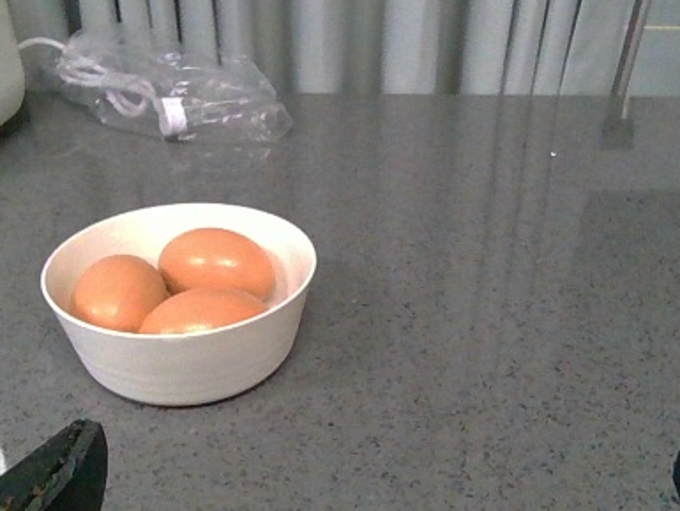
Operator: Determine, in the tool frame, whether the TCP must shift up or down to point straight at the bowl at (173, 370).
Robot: In gripper coordinates, pointing straight at the bowl at (173, 370) requires the gripper to move down.
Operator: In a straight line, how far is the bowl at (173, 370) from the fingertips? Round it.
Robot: approx 18 cm
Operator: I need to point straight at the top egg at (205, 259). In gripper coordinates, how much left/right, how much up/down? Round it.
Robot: It's 6 cm to the left and 8 cm down in the gripper's frame.
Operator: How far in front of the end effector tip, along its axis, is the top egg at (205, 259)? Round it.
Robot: Looks like 21 cm.
